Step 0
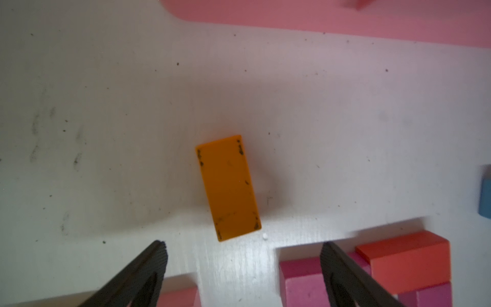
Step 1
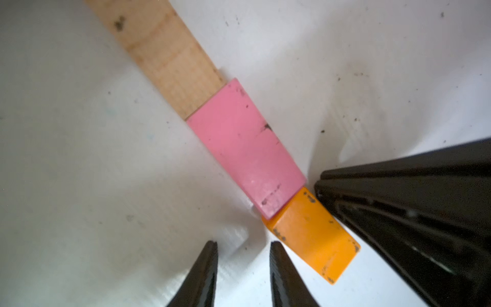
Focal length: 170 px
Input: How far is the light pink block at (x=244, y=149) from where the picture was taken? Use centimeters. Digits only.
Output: 7.9
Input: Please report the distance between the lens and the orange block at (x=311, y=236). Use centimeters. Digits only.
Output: 9.3
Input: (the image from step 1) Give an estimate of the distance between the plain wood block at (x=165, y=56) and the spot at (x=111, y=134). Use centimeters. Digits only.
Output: 3.9
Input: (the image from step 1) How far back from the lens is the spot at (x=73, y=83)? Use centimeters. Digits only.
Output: 6.7
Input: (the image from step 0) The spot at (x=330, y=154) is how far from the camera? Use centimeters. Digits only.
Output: 12.0
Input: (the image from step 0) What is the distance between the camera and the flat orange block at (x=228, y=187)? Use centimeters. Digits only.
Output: 10.3
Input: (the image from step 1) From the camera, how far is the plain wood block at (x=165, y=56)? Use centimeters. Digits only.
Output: 6.8
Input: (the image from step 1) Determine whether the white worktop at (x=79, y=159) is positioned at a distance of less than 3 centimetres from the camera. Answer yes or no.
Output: No.
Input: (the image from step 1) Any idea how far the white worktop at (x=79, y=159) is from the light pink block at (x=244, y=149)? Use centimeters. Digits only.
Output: 7.0
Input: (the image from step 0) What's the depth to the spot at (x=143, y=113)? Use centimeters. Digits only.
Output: 10.8
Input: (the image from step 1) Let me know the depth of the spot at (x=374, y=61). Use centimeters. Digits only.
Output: 9.7
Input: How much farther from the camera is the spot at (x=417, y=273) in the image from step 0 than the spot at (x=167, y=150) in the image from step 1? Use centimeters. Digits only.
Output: 3.9
